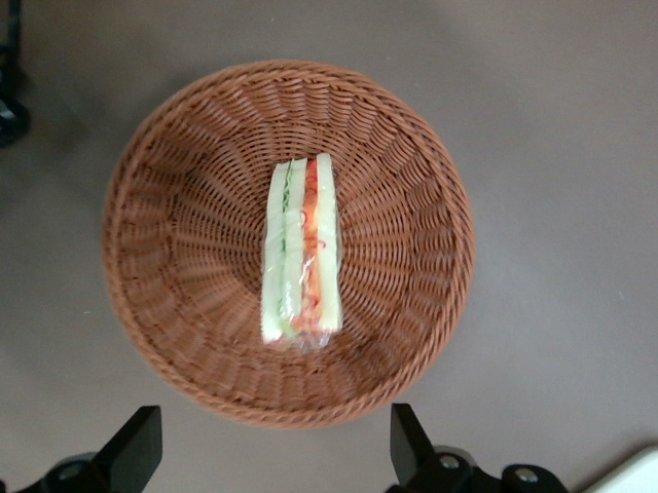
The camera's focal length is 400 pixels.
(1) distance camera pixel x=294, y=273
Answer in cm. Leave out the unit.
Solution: 27.2
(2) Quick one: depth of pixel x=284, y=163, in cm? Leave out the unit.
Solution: 32.3
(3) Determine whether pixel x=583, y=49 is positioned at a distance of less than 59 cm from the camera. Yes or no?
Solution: yes
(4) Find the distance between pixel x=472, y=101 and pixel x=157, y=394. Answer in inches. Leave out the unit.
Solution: 15.5
